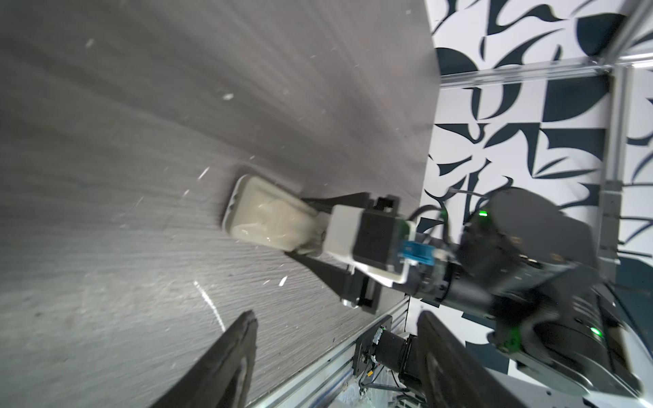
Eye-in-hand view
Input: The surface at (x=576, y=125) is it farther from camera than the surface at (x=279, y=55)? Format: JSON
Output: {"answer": true}
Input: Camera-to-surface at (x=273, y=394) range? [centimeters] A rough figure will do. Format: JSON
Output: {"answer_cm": 26}
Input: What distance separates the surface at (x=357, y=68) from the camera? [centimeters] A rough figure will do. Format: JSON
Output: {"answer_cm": 32}
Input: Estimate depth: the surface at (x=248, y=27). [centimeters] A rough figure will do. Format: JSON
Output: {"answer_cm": 18}
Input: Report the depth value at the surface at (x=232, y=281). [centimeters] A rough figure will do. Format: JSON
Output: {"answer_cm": 20}
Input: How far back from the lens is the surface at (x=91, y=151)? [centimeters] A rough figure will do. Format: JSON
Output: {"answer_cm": 12}
